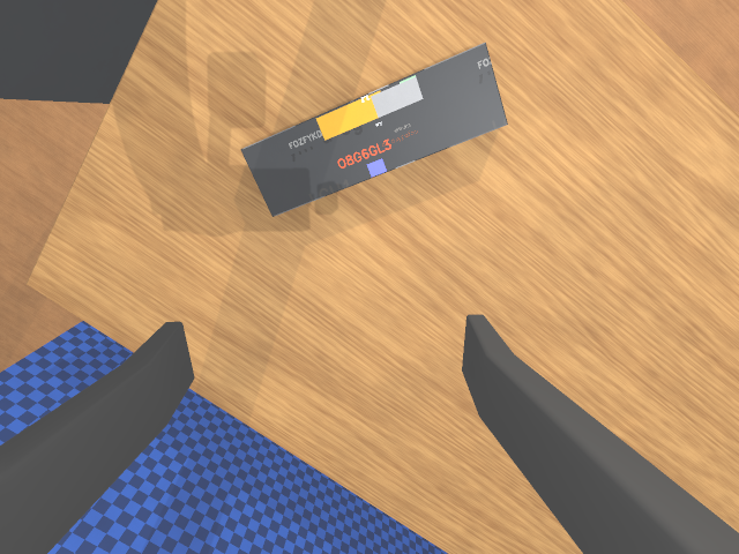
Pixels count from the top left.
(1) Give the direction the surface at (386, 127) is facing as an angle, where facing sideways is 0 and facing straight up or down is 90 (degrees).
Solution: 90
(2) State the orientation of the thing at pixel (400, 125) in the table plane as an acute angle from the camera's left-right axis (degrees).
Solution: 22
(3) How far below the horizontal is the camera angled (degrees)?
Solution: 69
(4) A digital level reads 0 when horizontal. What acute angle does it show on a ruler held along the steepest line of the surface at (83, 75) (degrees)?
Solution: 90
